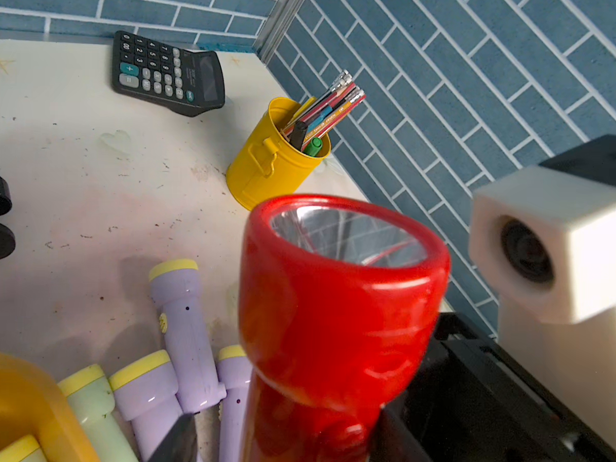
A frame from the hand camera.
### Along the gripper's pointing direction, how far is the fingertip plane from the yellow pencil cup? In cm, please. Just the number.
32.7

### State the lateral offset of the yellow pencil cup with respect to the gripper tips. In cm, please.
1.7 left

